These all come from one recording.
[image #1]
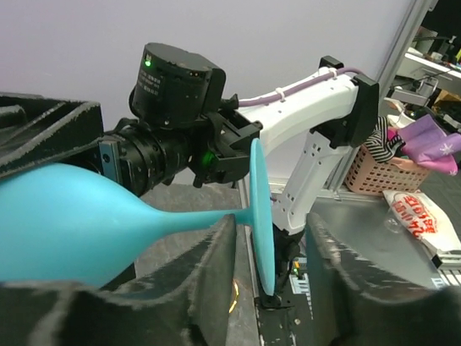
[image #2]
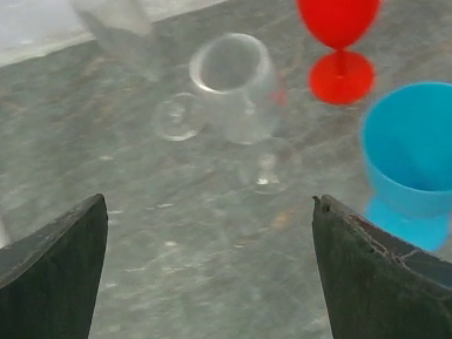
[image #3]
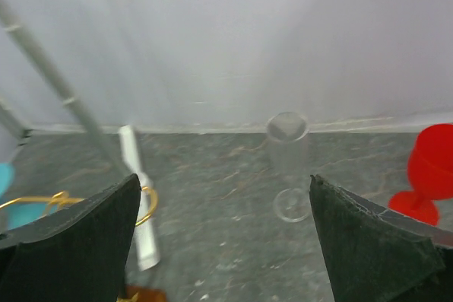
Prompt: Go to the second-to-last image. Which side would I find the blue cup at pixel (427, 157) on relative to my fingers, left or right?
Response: Right.

